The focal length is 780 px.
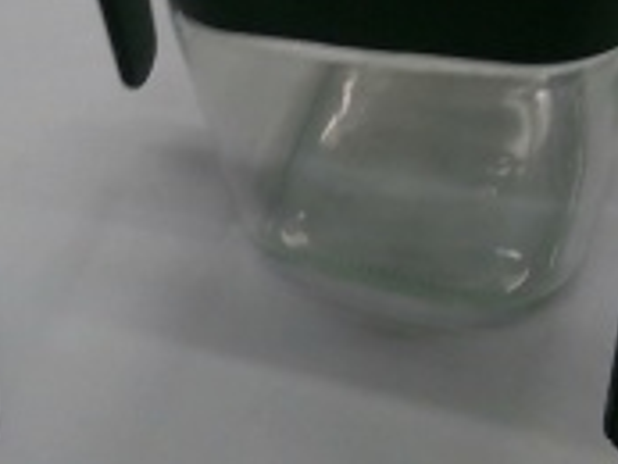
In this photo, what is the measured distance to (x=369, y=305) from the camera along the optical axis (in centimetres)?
16.3

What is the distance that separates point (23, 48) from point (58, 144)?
4.6cm

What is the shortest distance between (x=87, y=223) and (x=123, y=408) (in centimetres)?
5.2

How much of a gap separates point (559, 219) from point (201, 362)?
0.267 ft

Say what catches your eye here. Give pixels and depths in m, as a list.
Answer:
- jar (412, 162): 0.185 m

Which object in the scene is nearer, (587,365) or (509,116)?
(587,365)

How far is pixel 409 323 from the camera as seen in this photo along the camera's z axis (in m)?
0.160

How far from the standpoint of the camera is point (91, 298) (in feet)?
0.567

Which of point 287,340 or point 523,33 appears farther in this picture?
point 287,340

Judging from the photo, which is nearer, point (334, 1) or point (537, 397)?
point (334, 1)

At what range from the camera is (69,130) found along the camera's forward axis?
0.206m

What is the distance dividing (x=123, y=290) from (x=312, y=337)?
0.045 meters

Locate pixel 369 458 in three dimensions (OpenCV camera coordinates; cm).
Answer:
(1.1, 4.2, 14.4)

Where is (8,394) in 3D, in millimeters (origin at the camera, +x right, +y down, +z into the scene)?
(-65, 35, 160)

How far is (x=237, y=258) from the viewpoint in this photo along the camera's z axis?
17.4 cm

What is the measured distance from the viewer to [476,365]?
6.02 inches

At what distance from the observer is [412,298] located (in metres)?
0.163

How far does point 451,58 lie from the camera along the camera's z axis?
0.355 ft
